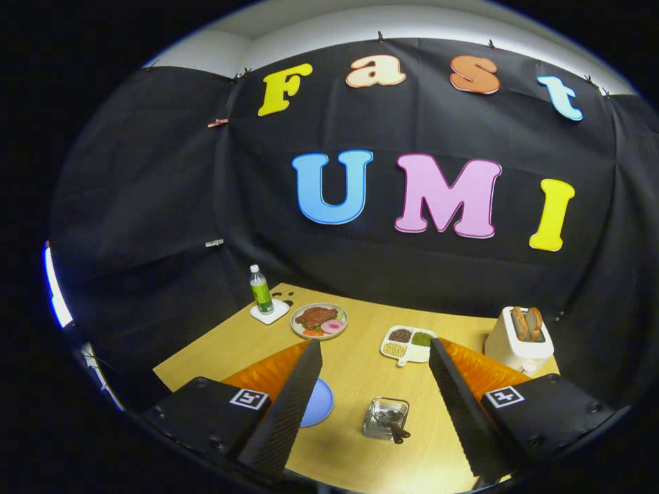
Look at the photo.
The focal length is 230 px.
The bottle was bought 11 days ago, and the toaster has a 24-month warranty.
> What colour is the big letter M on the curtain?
Pink
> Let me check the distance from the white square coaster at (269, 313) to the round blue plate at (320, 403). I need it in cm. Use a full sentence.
The round blue plate at (320, 403) lies at a distance from the white square coaster at (269, 313) of about 47.6 centimeters.
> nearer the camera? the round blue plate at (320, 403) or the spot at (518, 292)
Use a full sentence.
Between the round blue plate at (320, 403) and the spot at (518, 292), the lens is nearest to the round blue plate at (320, 403).
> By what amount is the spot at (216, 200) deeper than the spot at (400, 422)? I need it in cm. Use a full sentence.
The depth of the spot at (216, 200) exceeds that of the spot at (400, 422) by 81.8 centimeters.
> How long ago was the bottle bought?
11 days ago
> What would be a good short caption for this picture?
Gripper above a table of food items
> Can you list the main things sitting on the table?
Bottle on a coaster, plate of food, divided dish, blue plate, clear container, toaster with bread
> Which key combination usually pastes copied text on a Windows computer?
Ctrl+V
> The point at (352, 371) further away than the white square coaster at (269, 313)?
No.
